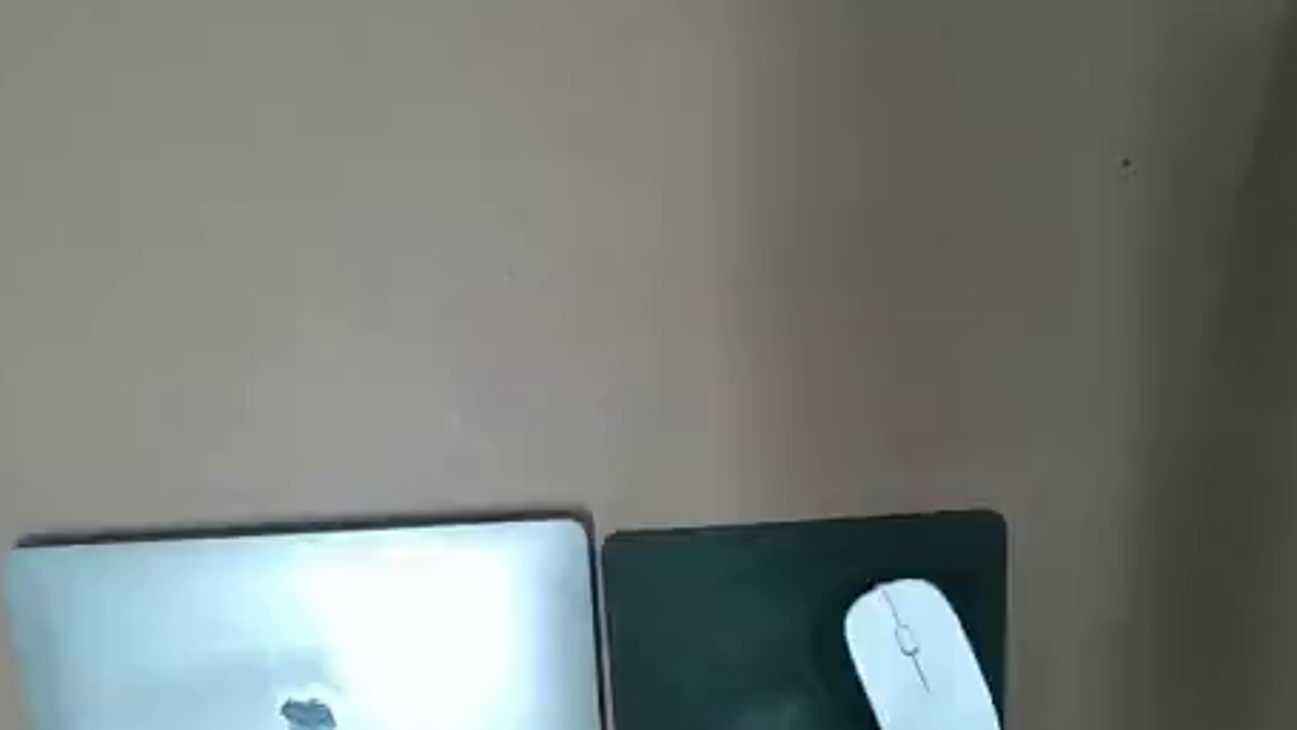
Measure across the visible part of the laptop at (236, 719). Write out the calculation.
True size: about 30.6 cm
Edge pixels: (32, 729), (599, 704)
Size in pixels = sqrt((599 - 32)^2 + (729 - 704)^2) = 568 px
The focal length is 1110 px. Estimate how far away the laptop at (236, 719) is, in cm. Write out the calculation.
Depth = focal length * true size / size in pixels = 1110 * 30.6 / 568 = 59.8 cm
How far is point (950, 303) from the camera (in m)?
0.544
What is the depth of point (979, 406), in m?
0.555
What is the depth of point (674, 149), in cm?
53.0
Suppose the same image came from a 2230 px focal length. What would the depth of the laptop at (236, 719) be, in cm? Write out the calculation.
Depth = focal length * true size / size in pixels = 2230 * 30.6 / 568 = 120.1 cm
